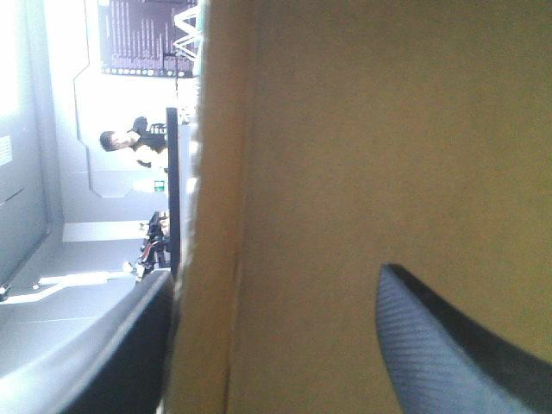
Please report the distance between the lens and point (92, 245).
Around 201.5in
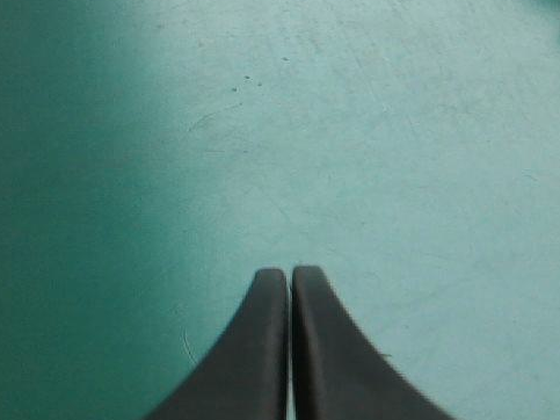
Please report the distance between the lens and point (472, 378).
Around 10.4in
